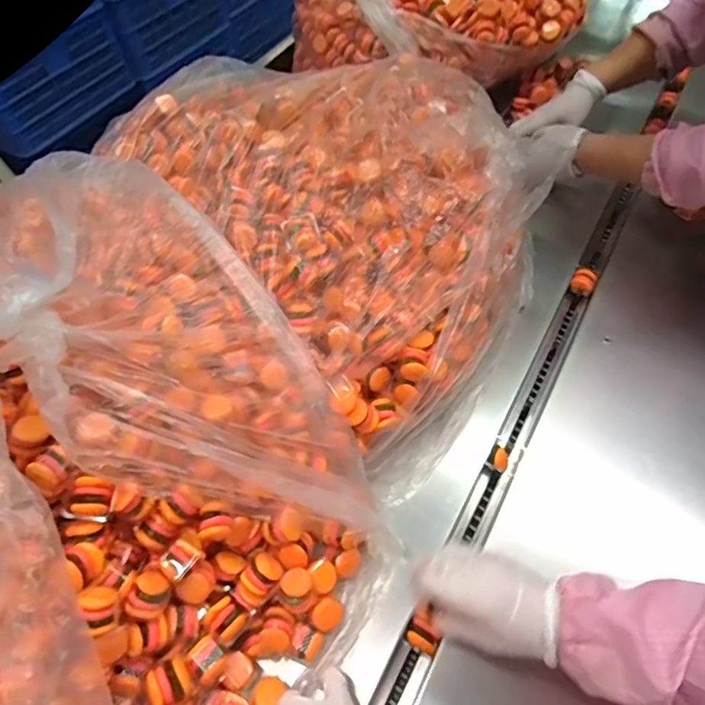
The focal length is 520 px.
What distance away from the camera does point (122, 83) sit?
201.9 cm

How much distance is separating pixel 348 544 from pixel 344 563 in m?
0.02

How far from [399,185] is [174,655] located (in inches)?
19.94

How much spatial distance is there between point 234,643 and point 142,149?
58.5 cm

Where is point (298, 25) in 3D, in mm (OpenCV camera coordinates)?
(-96, -584, 928)

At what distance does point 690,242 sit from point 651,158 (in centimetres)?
17.3

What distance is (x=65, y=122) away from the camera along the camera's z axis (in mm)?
1928

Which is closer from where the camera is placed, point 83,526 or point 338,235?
point 83,526

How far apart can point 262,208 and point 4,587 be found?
0.43m

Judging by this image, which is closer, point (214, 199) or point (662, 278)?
point (214, 199)

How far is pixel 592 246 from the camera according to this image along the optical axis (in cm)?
79.9

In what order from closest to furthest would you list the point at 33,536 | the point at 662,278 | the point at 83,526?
the point at 33,536
the point at 83,526
the point at 662,278

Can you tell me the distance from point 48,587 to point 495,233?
0.53m

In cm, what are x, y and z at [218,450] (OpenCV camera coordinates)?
(-11.6, 8.5, 44.8)

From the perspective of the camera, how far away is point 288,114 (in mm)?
676

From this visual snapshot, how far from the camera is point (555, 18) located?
34.14 inches

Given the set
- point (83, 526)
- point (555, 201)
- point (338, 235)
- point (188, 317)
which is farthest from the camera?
point (555, 201)

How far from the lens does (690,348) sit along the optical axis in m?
0.67

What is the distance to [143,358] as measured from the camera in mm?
442

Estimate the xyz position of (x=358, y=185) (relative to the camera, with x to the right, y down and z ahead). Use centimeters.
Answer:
(0.8, -19.6, 60.9)

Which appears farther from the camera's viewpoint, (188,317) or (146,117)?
(146,117)

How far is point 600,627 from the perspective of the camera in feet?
1.22

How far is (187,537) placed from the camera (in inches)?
18.55
